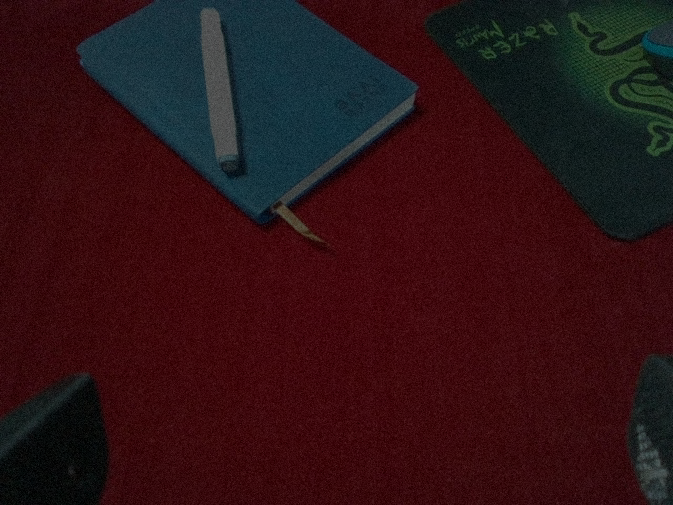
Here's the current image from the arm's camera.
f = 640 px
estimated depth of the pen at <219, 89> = 44.1 cm.
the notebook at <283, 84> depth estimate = 45.7 cm.
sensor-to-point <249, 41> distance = 48.0 cm.
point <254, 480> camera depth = 32.5 cm.
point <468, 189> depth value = 42.7 cm.
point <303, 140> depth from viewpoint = 42.8 cm.
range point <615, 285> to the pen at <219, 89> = 28.8 cm.
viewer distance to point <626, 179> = 43.0 cm.
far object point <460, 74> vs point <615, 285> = Point <460, 74>.
